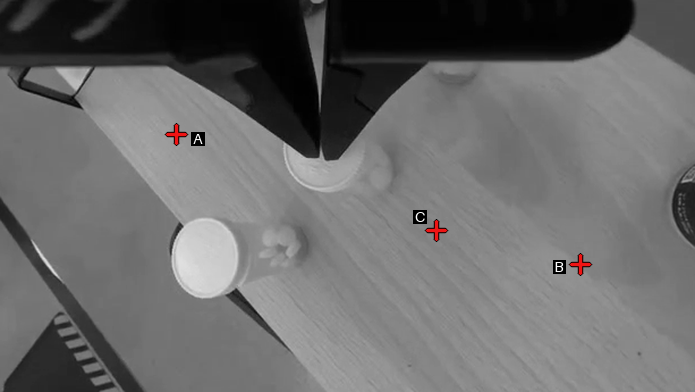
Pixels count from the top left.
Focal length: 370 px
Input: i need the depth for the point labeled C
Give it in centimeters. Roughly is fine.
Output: By my estimate, the point labeled C is 16 centimetres from the camera.
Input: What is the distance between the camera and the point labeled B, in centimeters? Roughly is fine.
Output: The point labeled B sits 14 centimetres from the camera.
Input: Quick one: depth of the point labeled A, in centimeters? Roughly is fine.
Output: In this image, the depth of the point labeled A is roughly 20 centimetres.
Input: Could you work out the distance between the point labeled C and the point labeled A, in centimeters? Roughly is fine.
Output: Going straight from the point labeled C to the point labeled A covers 14 centimetres.
